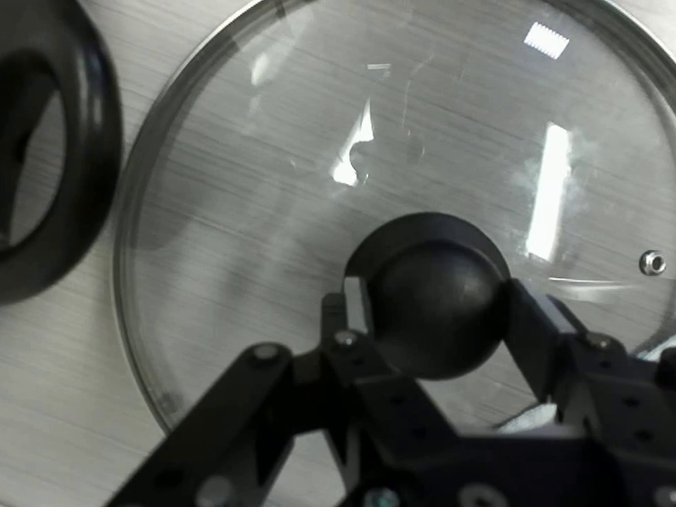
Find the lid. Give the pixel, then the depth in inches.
(255, 175), 8.4 inches

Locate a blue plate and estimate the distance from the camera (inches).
This image doesn't seem to have a blue plate in it.

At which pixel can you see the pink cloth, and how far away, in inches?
I can't find the pink cloth in this picture.

